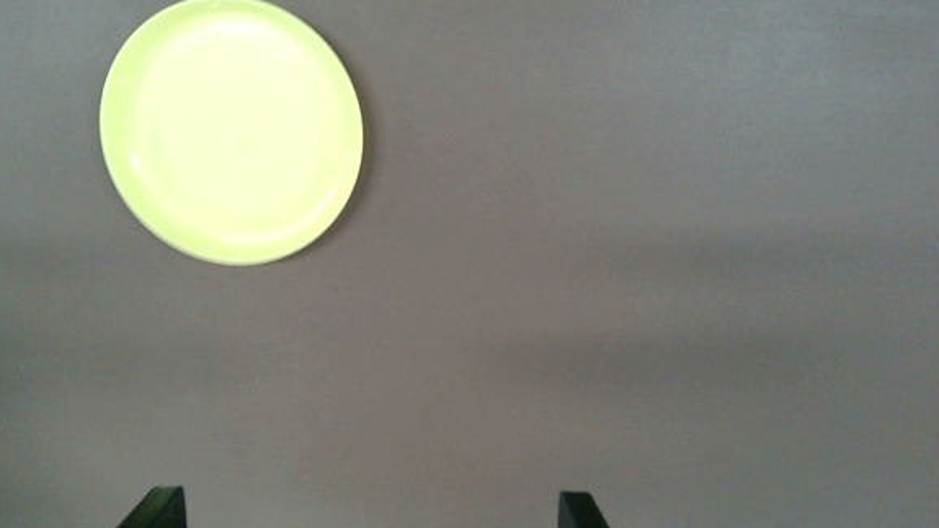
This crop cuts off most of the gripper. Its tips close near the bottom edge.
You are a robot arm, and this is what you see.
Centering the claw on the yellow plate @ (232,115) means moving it 4.8 inches to the left and 5.6 inches up.
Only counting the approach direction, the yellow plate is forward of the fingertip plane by 12.2 inches.
